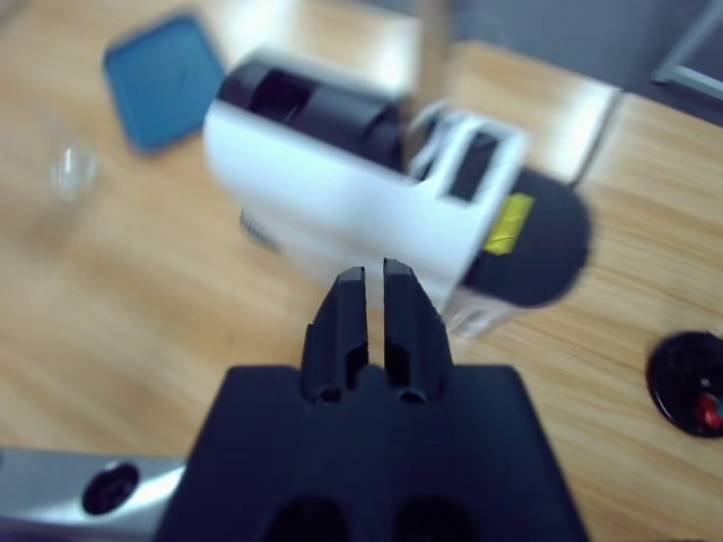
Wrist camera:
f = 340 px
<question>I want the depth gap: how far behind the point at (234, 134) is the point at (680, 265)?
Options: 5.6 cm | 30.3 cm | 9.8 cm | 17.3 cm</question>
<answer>17.3 cm</answer>
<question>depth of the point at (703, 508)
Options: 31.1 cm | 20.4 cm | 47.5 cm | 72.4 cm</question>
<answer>31.1 cm</answer>
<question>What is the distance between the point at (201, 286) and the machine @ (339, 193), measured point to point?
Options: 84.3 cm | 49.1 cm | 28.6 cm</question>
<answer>28.6 cm</answer>
